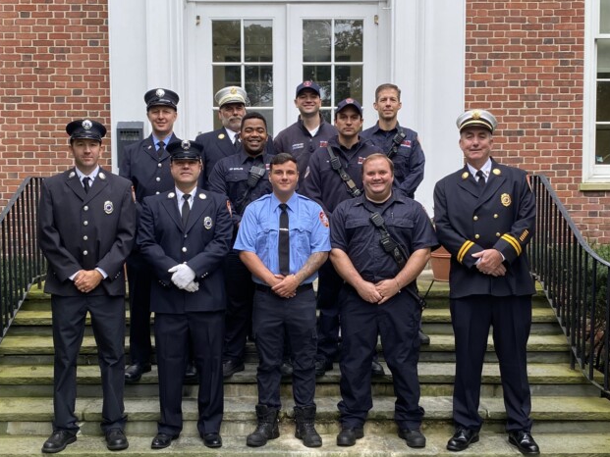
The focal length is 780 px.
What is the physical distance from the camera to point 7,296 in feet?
20.2

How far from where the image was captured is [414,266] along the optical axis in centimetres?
486

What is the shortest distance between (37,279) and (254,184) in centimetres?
241

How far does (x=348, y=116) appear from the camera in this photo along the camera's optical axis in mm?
5341

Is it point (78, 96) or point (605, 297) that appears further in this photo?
point (78, 96)

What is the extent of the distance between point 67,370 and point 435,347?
2.66 m

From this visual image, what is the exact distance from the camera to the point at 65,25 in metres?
7.73

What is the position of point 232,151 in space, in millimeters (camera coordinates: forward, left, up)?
(5876, 548, 581)

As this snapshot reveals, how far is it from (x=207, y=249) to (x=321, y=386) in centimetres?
134

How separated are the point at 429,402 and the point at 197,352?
65.7 inches

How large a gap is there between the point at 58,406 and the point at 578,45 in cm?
602

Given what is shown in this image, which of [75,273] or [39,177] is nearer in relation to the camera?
[75,273]

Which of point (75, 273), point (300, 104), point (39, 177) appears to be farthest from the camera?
point (39, 177)

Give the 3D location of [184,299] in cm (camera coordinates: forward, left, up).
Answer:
(488, 76, -45)

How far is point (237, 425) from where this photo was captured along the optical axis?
516 centimetres

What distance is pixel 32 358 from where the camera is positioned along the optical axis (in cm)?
582

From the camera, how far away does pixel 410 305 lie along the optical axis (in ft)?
16.2

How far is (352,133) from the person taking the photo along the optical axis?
5.41 meters

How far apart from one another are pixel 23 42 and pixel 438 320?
4.90 m

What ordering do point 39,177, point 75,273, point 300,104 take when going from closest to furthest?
point 75,273
point 300,104
point 39,177

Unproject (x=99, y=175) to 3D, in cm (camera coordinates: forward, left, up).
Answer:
(507, 134, 35)

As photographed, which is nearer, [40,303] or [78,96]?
[40,303]

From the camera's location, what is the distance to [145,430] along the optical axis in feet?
16.8
